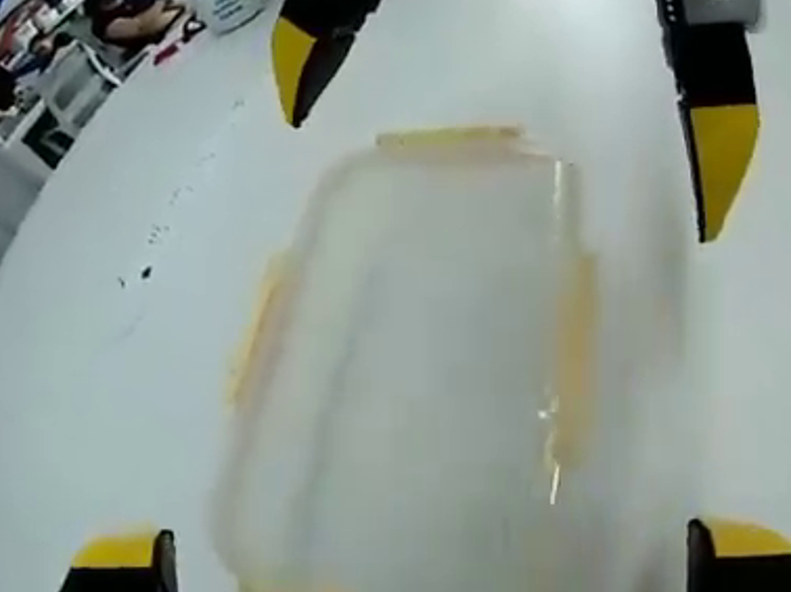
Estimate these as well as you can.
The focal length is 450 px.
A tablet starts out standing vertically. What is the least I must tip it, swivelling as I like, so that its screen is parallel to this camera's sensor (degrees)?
Approx. 54 deg
